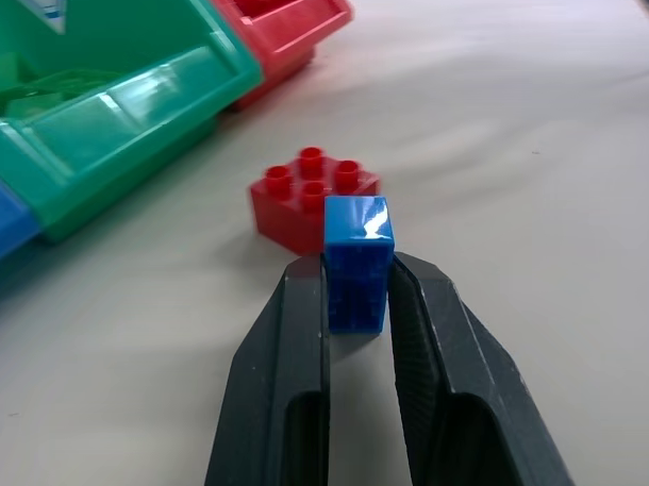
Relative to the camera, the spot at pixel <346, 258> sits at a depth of 9.5 cm.
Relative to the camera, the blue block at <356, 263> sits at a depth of 9.5 cm.
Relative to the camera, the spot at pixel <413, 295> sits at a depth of 7.6 cm.
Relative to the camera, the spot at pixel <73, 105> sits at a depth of 14.9 cm.
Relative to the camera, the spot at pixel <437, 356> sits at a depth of 6.3 cm.
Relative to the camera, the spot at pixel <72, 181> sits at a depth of 13.8 cm.
